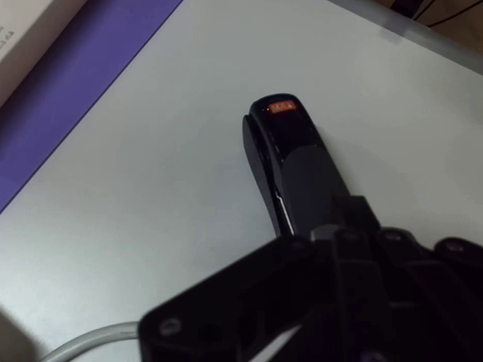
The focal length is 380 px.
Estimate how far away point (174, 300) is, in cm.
9.4
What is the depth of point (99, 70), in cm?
25.3
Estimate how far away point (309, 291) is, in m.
0.124
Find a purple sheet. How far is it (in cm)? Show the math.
Location: (119, 19)
Edge pixels: (19, 86), (70, 130)
Apparent size = sqrt((70 - 19)**2 + (130 - 86)**2) = 67 px
Physical size ~ 4.4 cm
Depth = focal length * physical size / apparent size = 380 * 4.4 / 67 = 25.0 cm
